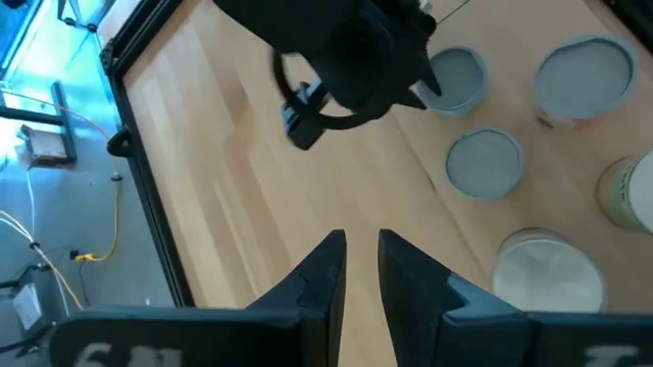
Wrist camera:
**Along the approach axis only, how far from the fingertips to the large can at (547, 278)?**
About 9.3 cm.

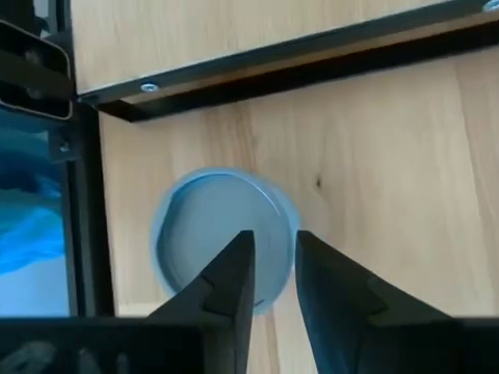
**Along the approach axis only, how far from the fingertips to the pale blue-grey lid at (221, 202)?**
About 3.3 cm.

